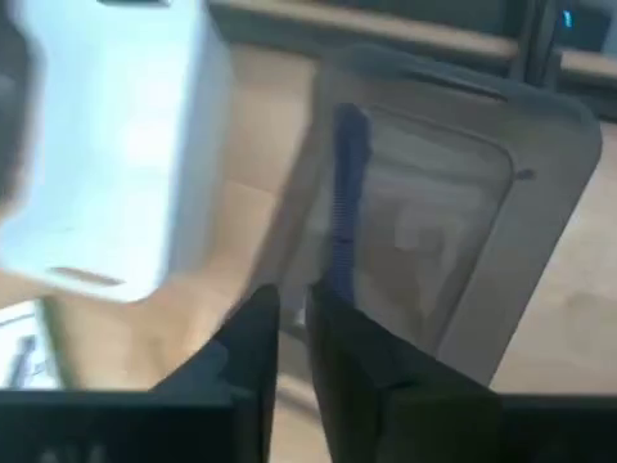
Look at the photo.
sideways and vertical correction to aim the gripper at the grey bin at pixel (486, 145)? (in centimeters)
Right by 14.4 cm and up by 1.3 cm.

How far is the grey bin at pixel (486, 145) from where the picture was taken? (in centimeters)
About 27.2 cm.

